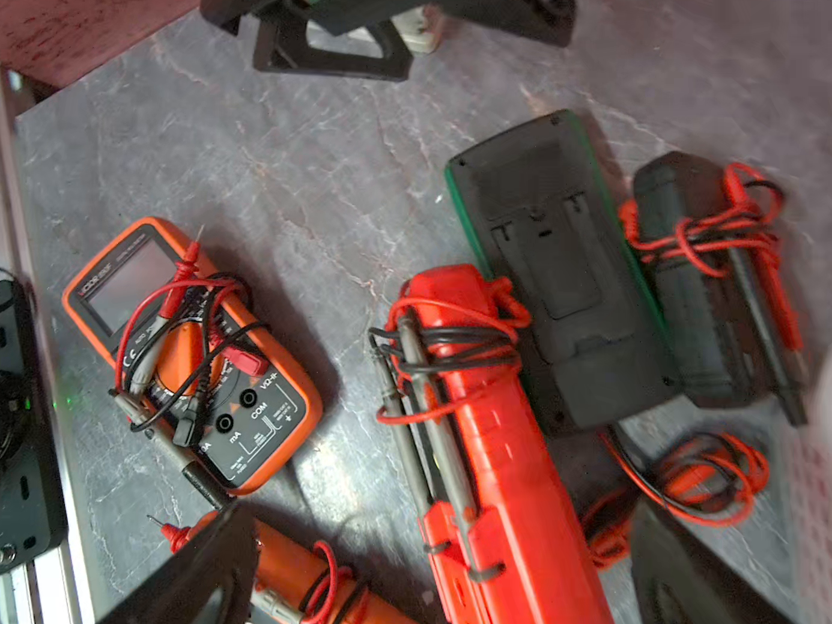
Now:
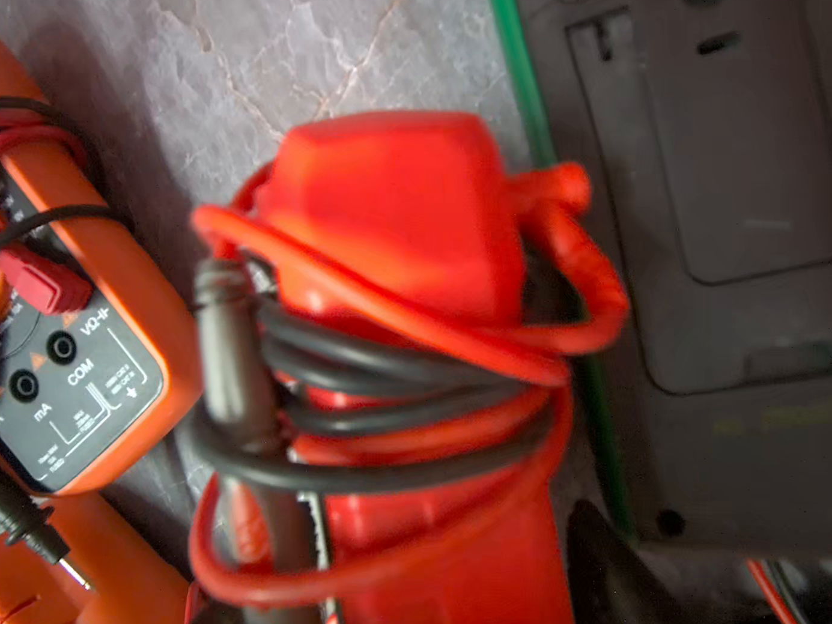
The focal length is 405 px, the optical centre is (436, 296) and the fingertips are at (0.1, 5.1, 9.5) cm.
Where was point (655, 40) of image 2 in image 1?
[524, 232]
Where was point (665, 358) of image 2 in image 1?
[546, 349]
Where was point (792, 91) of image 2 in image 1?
[572, 248]
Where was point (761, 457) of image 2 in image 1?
[586, 382]
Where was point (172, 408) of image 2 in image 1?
[308, 425]
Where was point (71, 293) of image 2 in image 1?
[263, 364]
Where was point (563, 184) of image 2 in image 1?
[503, 282]
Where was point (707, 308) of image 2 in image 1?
[557, 328]
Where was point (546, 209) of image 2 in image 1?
[499, 292]
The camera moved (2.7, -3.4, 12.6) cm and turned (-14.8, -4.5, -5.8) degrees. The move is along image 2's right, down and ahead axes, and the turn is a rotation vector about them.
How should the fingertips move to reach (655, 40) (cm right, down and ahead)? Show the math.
In image 1: (524, 232)
Lens distortion: small
Without the rotation = (524, 232) rotated by (14.8, 4.5, 5.8) degrees = (579, 127)
Parallax in y = 127 - 40 = 87 px
Pixels from centre = 127 - 296 = -169 px
Depth = (focal length * move down - pixels from centre * move ahead) / parallax = (405 * (-3.4) - (-169) * 12.6) / 87 = (-1377 - (-2129.4)) / 87 = 752.4 / 87 = 8.6 cm
Right of the camera: about 4.7 cm
Down from the camera: about -5.1 cm
Offset = (right, down, depth) - fingertips = (4.7, -5.1, 8.6) - (0.1, 5.1, 9.5) = (4.6, -10.2, -0.9) cm
Between the fingers? no
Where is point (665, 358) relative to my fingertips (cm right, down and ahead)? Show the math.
In image 1: (546, 349)
Lens distortion: small
Without the rotation = (546, 349) rotated by (14.8, 4.5, 5.8) degrees = (580, 257)
Parallax in y = 257 - 358 = -101 px
Pixels from centre = 257 - 296 = -39 px
Depth = (focal length * move down - pixels from centre * move ahead) / parallax = (405 * (-3.4) - (-39) * 12.6) / (-101) = (-1377 - (-491.4)) / (-101) = -885.6 / (-101) = 8.8 cm
Right of the camera = (x - centre x) * depth / focal length = (665 - 436) * 8.8 / 405 = 5.0 cm
Down from the camera = (y - centre y) * depth / focal length = (358 - 296) * 8.8 / 405 = 1.3 cm
Offset = (right, down, depth) - fingertips = (5.0, 1.3, 8.8) - (0.1, 5.1, 9.5) = (4.9, -3.8, -0.7) cm
Between the fingers? no
